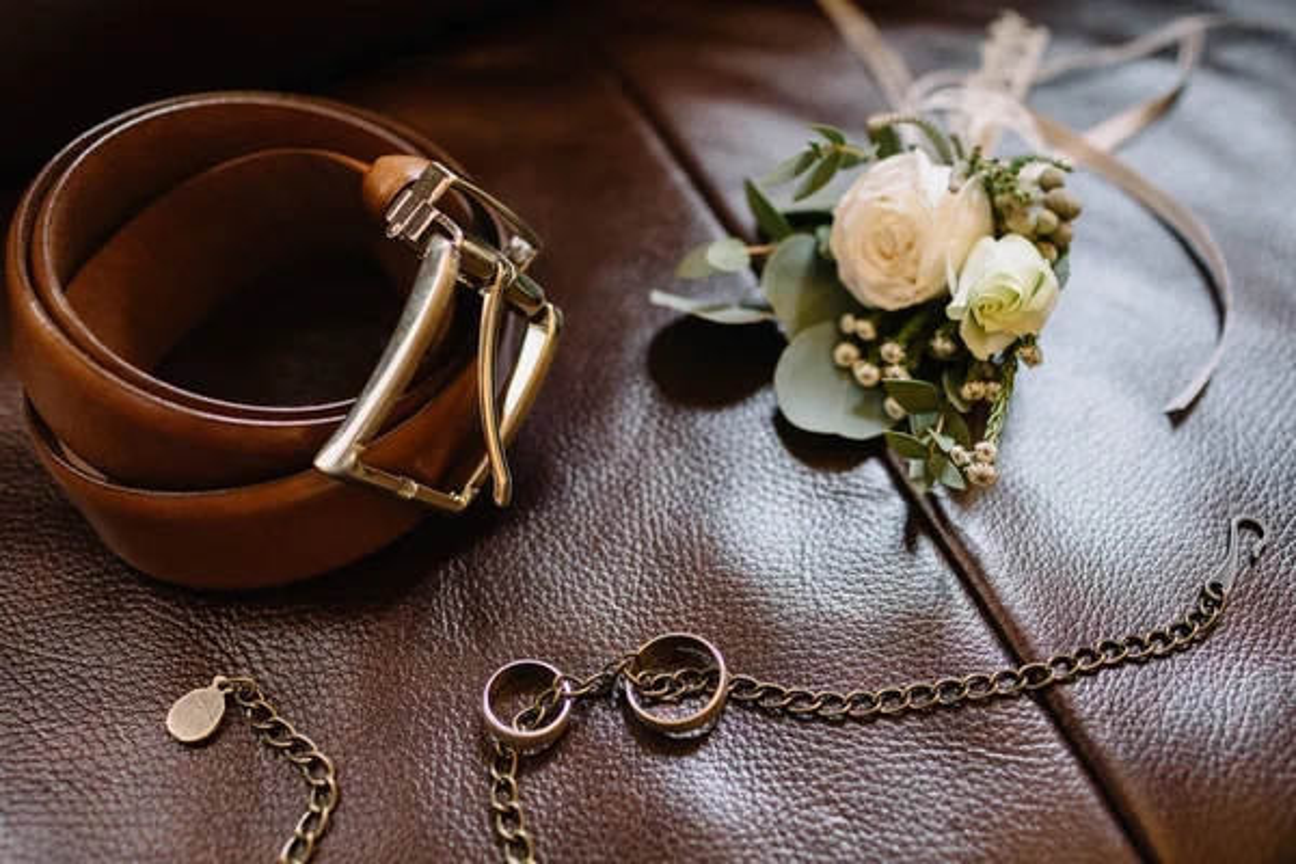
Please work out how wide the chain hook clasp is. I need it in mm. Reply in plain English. The chain hook clasp is approximately 6 millimeters in width.
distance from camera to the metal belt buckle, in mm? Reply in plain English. The range from the camera to the metal belt buckle is 341 millimeters.
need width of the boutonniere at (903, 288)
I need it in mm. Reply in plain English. Measured across, the boutonniere at (903, 288) comes to 77 millimeters.
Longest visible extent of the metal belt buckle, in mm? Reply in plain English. At full length, the metal belt buckle measures close to 62 millimeters.
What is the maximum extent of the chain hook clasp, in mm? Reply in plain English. The longest measurement of the chain hook clasp is around 17 millimeters.
